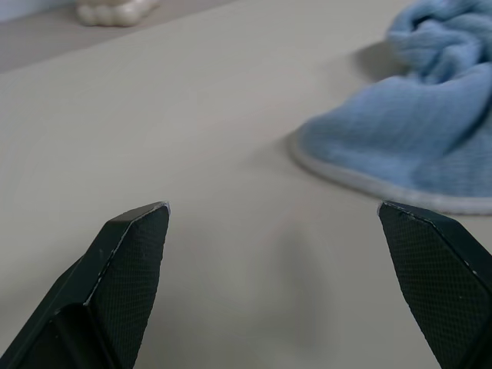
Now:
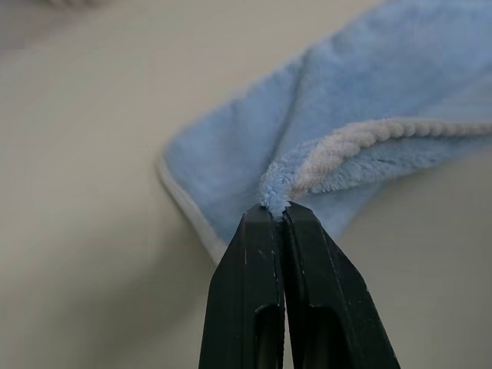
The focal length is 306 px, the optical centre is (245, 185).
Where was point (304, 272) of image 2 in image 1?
on the gripper
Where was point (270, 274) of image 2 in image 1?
on the gripper
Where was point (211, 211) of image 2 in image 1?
hidden
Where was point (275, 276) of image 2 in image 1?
on the gripper
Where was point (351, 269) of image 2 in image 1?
on the gripper
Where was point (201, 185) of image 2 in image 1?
hidden
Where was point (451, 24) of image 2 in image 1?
out of view
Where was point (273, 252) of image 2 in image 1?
on the gripper
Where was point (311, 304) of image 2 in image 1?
on the gripper
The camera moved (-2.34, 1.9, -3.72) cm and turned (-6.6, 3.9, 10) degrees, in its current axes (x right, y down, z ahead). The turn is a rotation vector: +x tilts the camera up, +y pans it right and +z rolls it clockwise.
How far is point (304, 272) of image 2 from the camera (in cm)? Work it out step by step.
Same point in image 1: it moves with the camera, so can't triangulate
Depth by eye ≈ 6.4 cm
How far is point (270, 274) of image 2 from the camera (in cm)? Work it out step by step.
Same point in image 1: it moves with the camera, so can't triangulate
Depth by eye ≈ 6.5 cm
